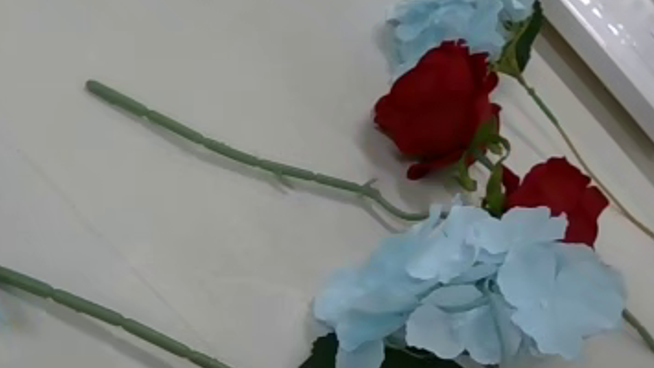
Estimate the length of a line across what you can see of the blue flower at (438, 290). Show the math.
Real size ≈ 15.1 cm
Edge pixels: (313, 307), (609, 268)
Apparent size = √((609 − 313)² + (307 − 268)²) = 299 px
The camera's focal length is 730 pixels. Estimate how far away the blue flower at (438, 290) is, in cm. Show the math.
Depth = focal length × real size / apparent size = 730 × 15.1 / 299 = 36.9 cm
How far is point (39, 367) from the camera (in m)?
0.30
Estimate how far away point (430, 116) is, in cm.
44.3
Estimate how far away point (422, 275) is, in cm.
33.6
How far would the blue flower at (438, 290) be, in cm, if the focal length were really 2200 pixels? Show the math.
Depth = focal length × real size / apparent size = 2200 × 15.1 / 299 = 111.1 cm
